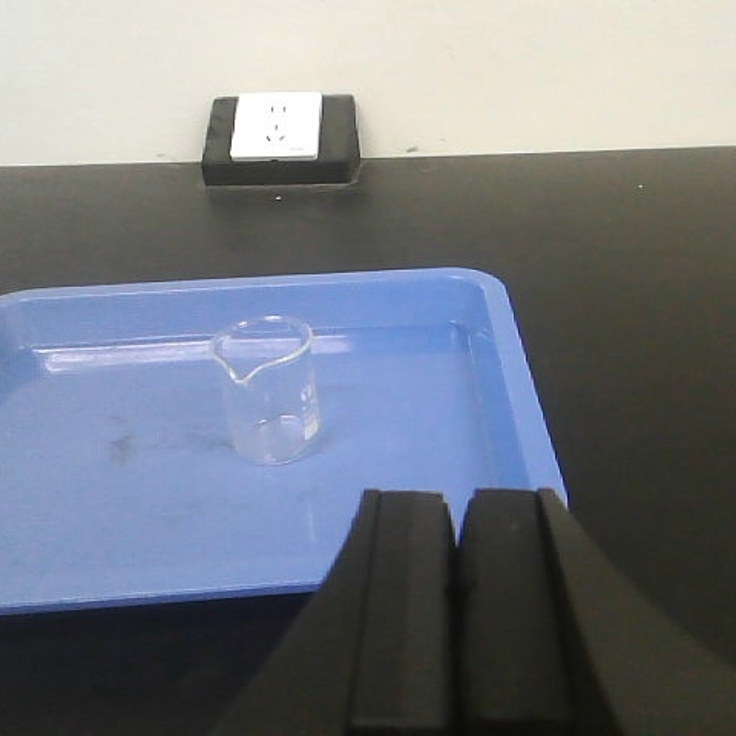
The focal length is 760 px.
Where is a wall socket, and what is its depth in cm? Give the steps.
Position in the image: (278, 123)
Edge pixels: (233, 126), (319, 126)
Size in the image = 319 − 233 = 86 px
Physical size ≈ 8.4 cm
Depth = focal length × physical size / size in the image = 760 × 8.4 / 86 = 74.2 cm
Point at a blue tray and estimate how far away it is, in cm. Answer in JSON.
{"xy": [114, 497], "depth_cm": 36.7}
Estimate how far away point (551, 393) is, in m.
0.432
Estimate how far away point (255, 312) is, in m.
0.487
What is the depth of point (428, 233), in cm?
63.3
